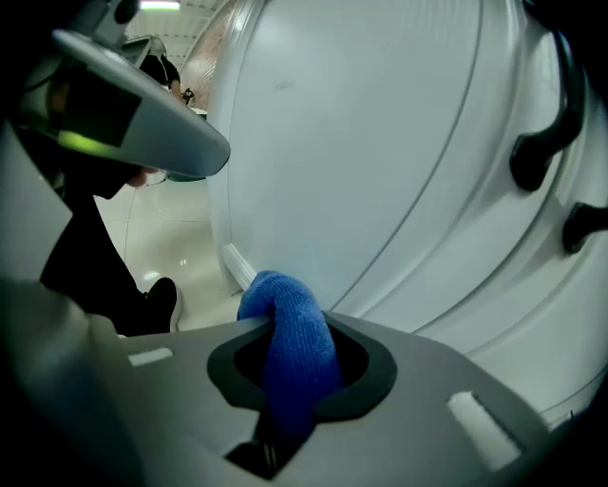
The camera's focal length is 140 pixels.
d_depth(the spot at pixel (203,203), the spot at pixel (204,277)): 32.7 cm
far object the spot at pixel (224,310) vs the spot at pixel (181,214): The spot at pixel (181,214)
